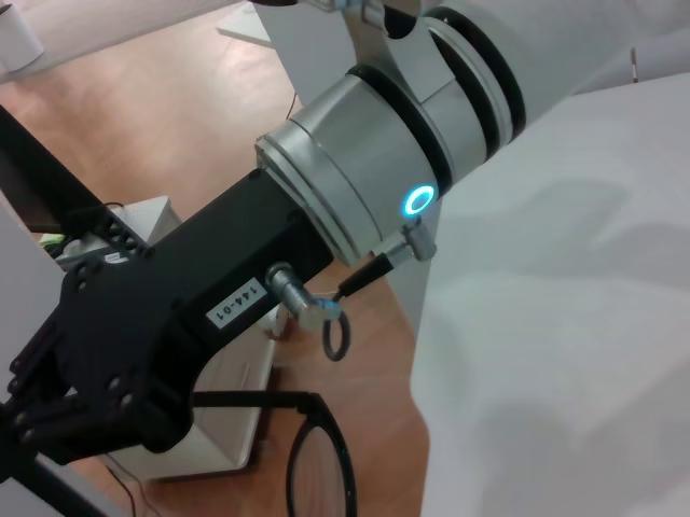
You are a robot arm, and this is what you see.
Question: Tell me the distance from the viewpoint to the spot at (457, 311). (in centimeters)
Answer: About 55.9 cm.

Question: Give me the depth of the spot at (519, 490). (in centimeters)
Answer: About 43.4 cm.

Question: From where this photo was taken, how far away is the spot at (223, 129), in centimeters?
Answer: About 255.3 cm.

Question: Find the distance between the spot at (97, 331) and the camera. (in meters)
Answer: About 0.258 m.

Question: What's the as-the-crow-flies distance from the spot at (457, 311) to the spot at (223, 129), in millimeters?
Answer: About 2152 mm.

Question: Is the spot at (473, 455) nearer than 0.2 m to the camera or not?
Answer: Nope.

